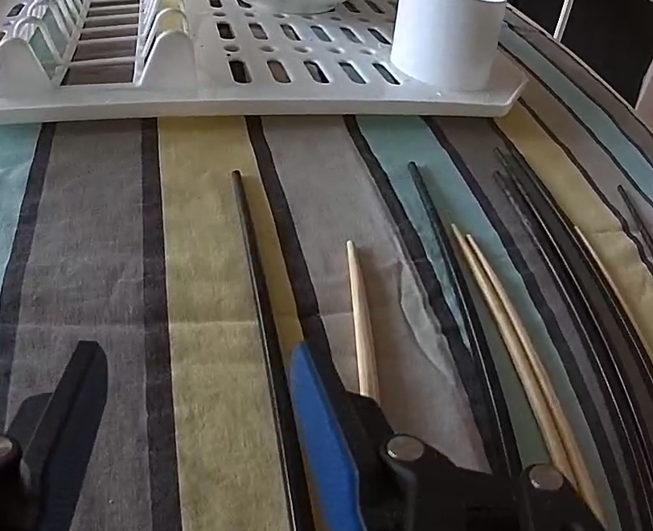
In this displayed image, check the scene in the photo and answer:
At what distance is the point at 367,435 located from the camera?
8.9 centimetres

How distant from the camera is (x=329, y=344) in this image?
0.17 metres

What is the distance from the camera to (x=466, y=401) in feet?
0.53

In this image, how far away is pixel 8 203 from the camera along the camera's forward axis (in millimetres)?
171

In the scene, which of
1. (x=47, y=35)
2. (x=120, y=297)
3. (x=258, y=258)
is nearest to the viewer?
(x=120, y=297)

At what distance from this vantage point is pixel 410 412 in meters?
0.15

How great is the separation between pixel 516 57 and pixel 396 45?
0.17 metres

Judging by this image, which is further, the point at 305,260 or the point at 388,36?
the point at 388,36

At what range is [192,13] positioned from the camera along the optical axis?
1.034 feet

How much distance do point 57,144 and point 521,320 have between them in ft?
0.72

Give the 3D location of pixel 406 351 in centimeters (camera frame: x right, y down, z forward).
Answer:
(2.9, 3.0, 17.0)

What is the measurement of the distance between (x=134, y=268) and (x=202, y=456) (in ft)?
0.24

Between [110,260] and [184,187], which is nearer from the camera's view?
[110,260]

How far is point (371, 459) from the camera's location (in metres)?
0.08

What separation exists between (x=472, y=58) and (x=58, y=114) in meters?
0.23

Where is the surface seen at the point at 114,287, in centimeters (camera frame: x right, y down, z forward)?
(-7.2, 0.8, 15.9)

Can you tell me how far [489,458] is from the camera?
14.9cm

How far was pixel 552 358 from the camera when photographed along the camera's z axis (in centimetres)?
18.2

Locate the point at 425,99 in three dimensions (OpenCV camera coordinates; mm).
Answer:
(59, -90, 265)

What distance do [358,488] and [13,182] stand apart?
0.618ft

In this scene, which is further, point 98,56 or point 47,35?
point 98,56

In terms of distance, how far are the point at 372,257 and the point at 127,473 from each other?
0.392ft

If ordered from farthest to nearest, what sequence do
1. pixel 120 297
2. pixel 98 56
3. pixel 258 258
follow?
pixel 98 56, pixel 258 258, pixel 120 297
